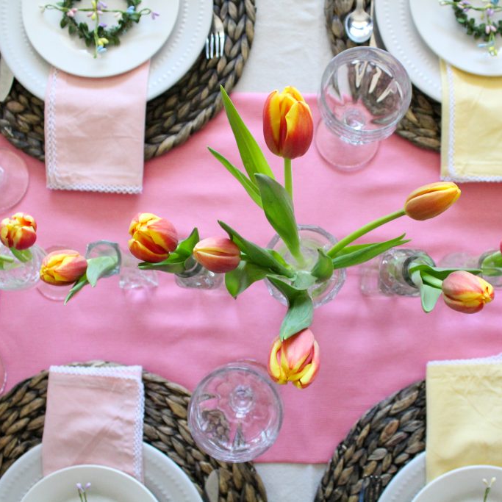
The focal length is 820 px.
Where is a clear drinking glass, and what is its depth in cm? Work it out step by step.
Pixel: (359, 105)
Endpoints: (336, 167), (381, 50)
Span in pixels = √((381 - 336)² + (167 - 50)²) = 125 px
Actual span ≈ 15.3 cm
Distance = focal length × actual span / span in pixels = 820 × 15.3 / 125 = 100.4 cm
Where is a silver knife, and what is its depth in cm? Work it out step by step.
Pixel: (4, 80)
Endpoints: (2, 101), (3, 58)
Span in pixels = √((3 - 2)² + (101 - 58)²) = 43 px
Actual span ≈ 5.4 cm
Distance = focal length × actual span / span in pixels = 820 × 5.4 / 43 = 103.0 cm
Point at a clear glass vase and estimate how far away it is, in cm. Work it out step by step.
Pixel: (309, 260)
Endpoints: (298, 225), (324, 304)
Span in pixels = √((324 - 298)² + (304 - 225)²) = 83 px
Actual span ≈ 9.0 cm
Distance = focal length × actual span / span in pixels = 820 × 9.0 / 83 = 88.9 cm
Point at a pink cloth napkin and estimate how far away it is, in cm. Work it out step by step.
Pixel: (96, 131)
Endpoints: (87, 190), (104, 79)
Span in pixels = √((104 - 87)² + (190 - 79)²) = 112 px
Actual span ≈ 13.7 cm
Distance = focal length × actual span / span in pixels = 820 × 13.7 / 112 = 100.3 cm
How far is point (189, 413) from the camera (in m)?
0.964
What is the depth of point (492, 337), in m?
1.033
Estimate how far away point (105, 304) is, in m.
1.025
